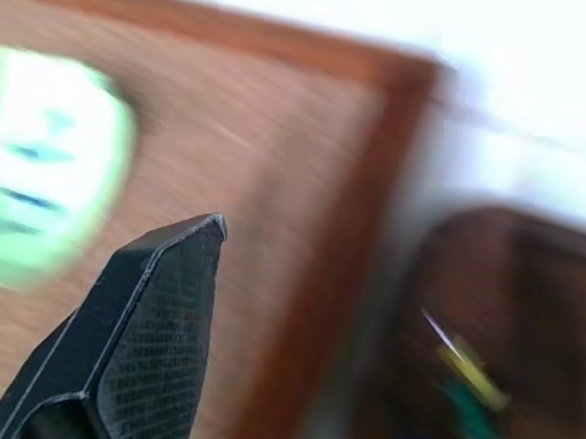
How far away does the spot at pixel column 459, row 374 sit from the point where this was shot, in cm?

14.2 cm.

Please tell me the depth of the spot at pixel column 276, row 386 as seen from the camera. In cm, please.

14.4 cm.

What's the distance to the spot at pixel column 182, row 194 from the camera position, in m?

0.179 m.

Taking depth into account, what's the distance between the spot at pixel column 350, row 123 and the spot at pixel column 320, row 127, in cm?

1.0 cm.

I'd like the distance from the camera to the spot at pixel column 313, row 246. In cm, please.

16.3 cm.

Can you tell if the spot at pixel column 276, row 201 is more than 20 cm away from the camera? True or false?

False.

